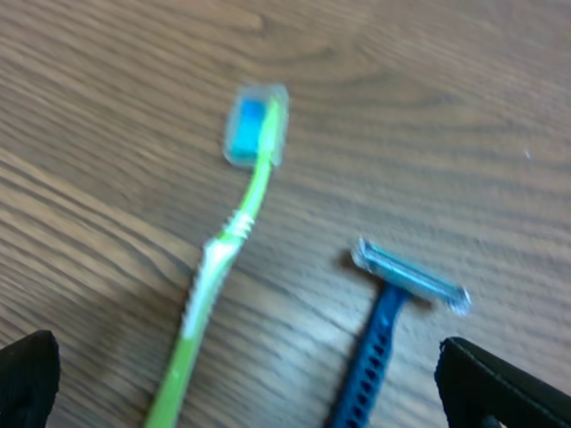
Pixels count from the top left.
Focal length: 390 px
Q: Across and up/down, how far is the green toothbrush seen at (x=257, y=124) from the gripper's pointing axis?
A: Right by 0.3 centimeters and up by 3.5 centimeters.
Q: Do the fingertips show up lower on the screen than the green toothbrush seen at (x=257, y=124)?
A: Yes.
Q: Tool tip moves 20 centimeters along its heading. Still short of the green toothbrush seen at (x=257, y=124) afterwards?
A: No.
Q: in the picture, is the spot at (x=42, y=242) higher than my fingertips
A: Yes.
